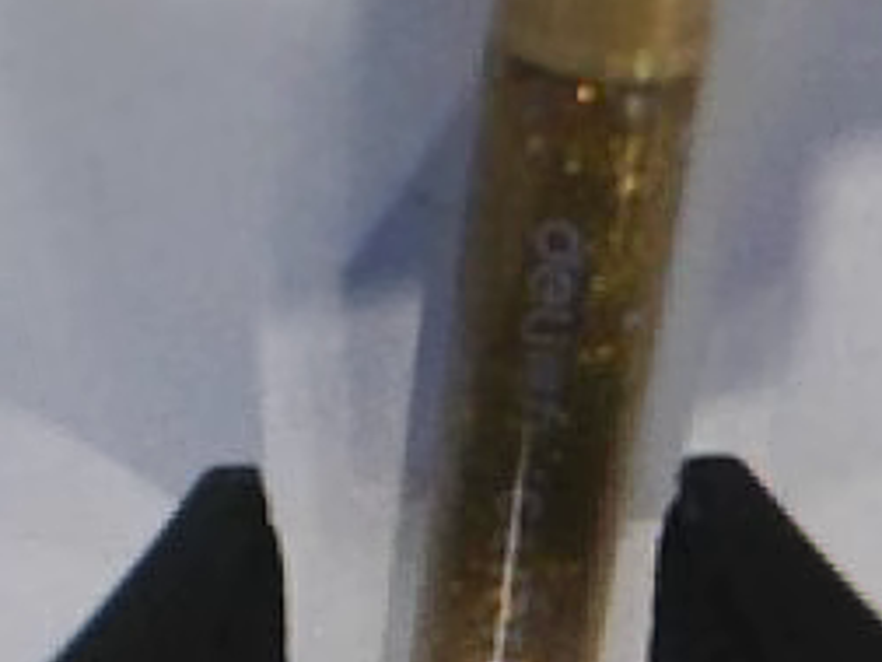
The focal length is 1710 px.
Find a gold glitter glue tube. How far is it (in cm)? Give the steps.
Location: (558, 425)
Edges: (461, 267), (661, 298)
Apparent span = √((661 − 461)² + (298 − 267)²) = 202 px
Real span ≈ 1.4 cm
Distance from the camera = focal length × real span / apparent span = 1710 × 1.4 / 202 = 11.9 cm
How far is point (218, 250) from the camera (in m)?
0.13
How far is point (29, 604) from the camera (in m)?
0.14
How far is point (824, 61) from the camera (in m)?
0.12
